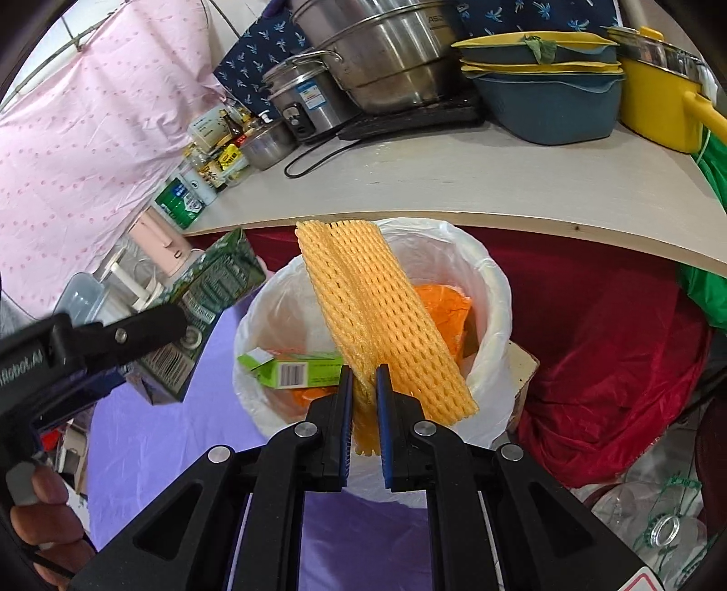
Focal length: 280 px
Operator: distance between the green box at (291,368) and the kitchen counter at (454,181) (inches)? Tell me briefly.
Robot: Roughly 10.1 in in a straight line.
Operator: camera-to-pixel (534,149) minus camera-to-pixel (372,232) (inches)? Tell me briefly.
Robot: Roughly 3.2 in farther from the camera.
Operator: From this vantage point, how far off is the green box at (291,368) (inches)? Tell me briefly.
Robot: Somewhere near 9.7 in.
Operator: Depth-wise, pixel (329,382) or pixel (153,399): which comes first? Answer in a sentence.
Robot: That would be pixel (153,399).
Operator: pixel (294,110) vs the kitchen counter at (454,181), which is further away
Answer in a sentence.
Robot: It would be pixel (294,110).
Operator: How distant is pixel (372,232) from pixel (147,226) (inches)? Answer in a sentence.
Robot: The distance is about 35.1 in.
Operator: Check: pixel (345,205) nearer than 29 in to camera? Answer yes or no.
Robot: yes
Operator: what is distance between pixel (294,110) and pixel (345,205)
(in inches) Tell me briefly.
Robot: Estimated: 17.4 in.
